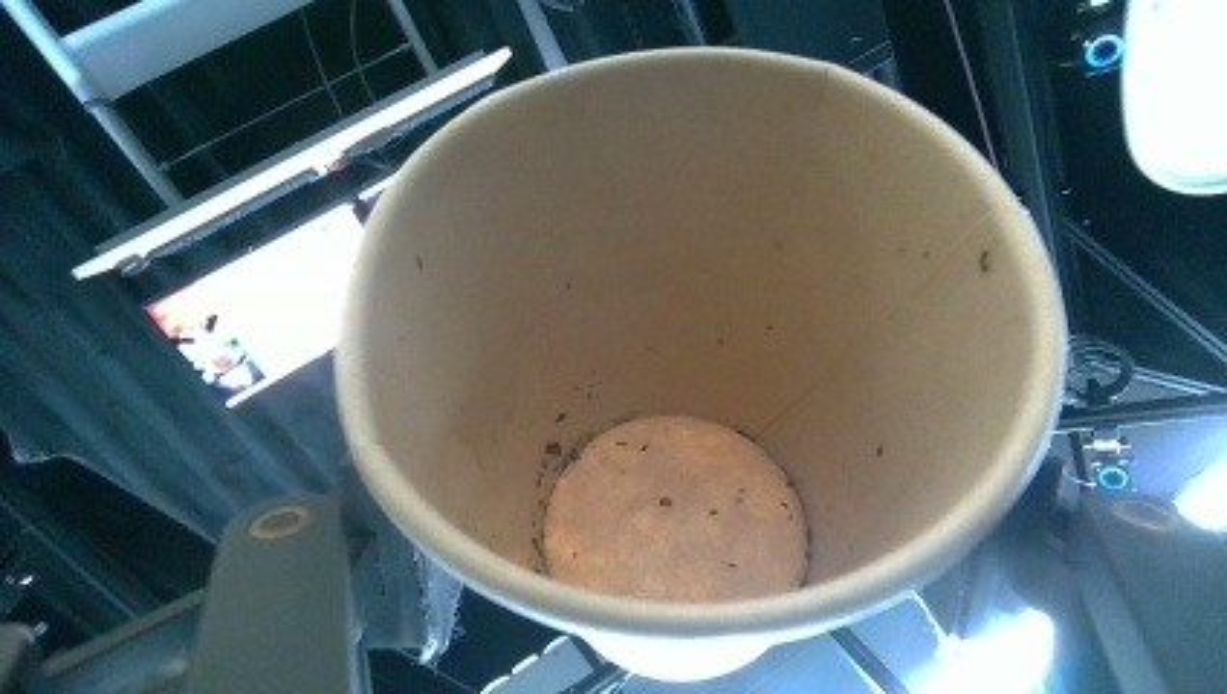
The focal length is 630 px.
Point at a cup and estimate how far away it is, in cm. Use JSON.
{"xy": [681, 322], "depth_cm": 9.4}
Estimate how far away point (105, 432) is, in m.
2.12
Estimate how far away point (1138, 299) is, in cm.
150.5
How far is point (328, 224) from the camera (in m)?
1.94
